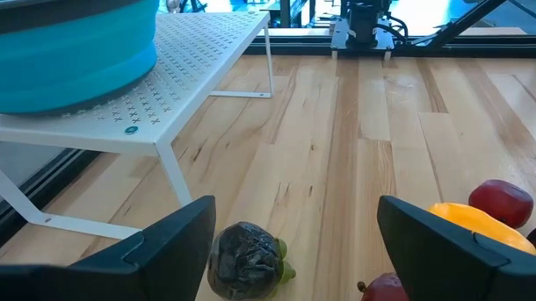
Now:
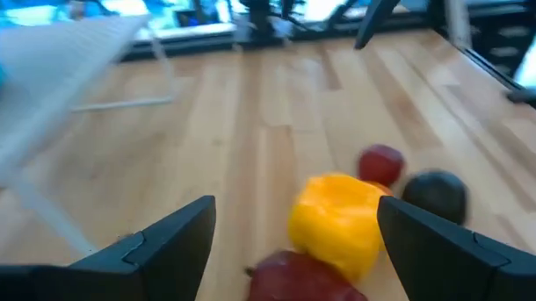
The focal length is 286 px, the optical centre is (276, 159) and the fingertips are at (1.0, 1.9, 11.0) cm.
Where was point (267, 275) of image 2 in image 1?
[382, 295]
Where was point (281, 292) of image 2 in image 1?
out of view
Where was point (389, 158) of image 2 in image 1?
[517, 198]
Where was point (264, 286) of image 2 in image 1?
out of view
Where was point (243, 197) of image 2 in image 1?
[339, 207]
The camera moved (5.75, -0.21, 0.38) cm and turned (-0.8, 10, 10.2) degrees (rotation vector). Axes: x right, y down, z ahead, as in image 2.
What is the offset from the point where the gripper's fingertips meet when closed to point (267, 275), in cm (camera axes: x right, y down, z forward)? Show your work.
Match in image 1: (382, 295)
Lens distortion: small
Corrected for the turn = (382, 295) rotated by (0.8, -10, -10.2) degrees = (348, 268)
Shift in x = 348 - 267 = 81 px
Pixels from centre = 348 - 276 = 72 px
Depth = (focal length * move right - pixels from centre * move ahead) / shift = (286 * 5.75 - 72 * 0.38) / 81 = (1644.5 - 27.36) / 81 = 1617.14 / 81 = 20.0 cm
Right of the camera = (x - centre x) * depth / focal length = (267 - 276) * 20.0 / 286 = -0.6 cm
Down from the camera = (y - centre y) * depth / focal length = (275 - 159) * 20.0 / 286 = 8.1 cm
From the fingertips = (right, down, depth) - fingertips = (-0.6, 8.1, 20.0) - (1.0, 1.9, 11.0) = (-1.6, 6.2, 9.0) cm
If I closed now, would that point be between the fingertips? no
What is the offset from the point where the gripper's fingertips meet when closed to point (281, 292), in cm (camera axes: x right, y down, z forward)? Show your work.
Match in image 1: out of view, so can't triangulate
Depth by eye: about 18.1 cm
Right of the camera = (x - centre x) * depth / focal length = (281 - 276) * 18.1 / 286 = 0.3 cm
Down from the camera = (y - centre y) * depth / focal length = (292 - 159) * 18.1 / 286 = 8.4 cm
From the fingertips = (right, down, depth) - fingertips = (0.3, 8.4, 18.1) - (1.0, 1.9, 11.0) = (-0.7, 6.5, 7.1) cm
If I closed now, would that point be between the fingertips? no
